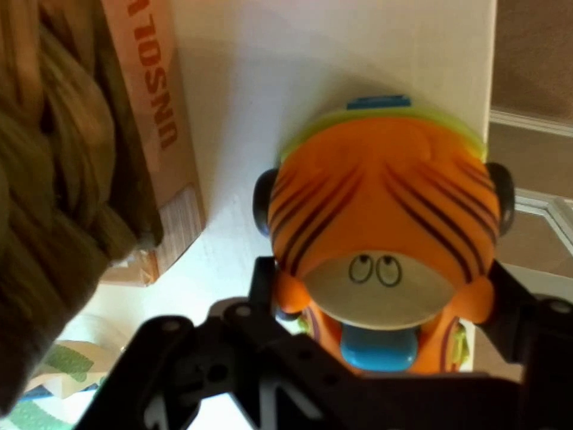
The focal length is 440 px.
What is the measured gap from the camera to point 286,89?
0.177 m

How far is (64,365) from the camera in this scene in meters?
0.221

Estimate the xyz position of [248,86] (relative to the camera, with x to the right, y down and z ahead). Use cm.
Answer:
(-1.6, -5.3, 18.0)

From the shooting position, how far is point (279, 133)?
0.186 m

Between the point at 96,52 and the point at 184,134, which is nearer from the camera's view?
the point at 96,52

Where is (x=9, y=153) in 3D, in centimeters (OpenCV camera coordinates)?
(-5.5, -1.2, 8.8)

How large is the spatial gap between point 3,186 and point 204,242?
13.5 centimetres

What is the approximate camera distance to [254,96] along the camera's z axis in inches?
7.15

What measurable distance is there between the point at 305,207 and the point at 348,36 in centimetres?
7.0

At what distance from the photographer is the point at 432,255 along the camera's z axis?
0.131 m

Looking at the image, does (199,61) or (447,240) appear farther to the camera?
(199,61)

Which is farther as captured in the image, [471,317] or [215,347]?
[471,317]

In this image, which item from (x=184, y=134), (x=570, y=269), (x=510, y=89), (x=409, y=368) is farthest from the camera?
(x=510, y=89)

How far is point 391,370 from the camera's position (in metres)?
0.161

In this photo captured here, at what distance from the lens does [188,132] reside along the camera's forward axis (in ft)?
0.630

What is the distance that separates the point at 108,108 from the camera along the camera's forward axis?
0.379 feet

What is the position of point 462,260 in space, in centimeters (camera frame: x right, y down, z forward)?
(5.3, 1.4, 13.2)

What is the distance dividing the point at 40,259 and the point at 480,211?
0.119 meters

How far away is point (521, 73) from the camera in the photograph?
1.104 meters

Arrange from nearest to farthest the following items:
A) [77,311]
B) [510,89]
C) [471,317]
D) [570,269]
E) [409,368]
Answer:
[77,311] → [471,317] → [409,368] → [570,269] → [510,89]

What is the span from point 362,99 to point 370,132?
3.1cm

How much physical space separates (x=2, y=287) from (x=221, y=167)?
4.72 inches

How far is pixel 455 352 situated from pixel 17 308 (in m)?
0.145
